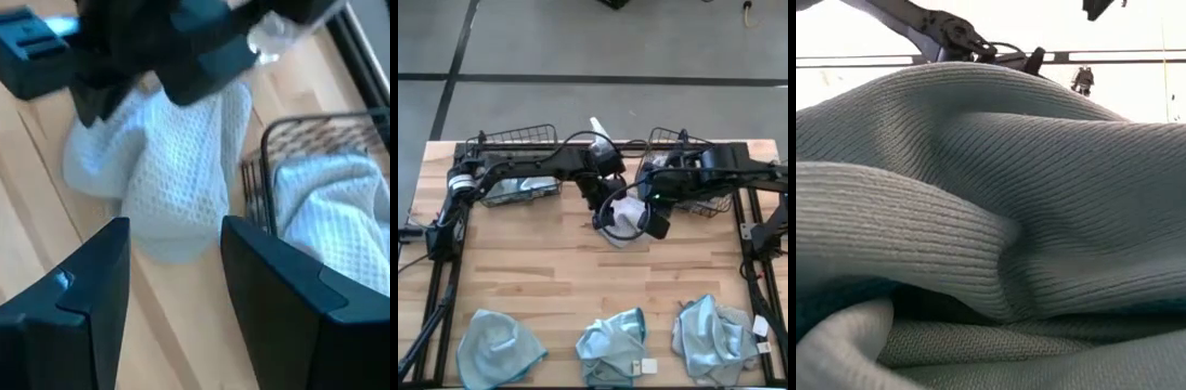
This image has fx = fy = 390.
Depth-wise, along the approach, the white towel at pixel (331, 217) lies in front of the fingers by 23.0 cm.
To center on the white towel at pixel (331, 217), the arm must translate right.
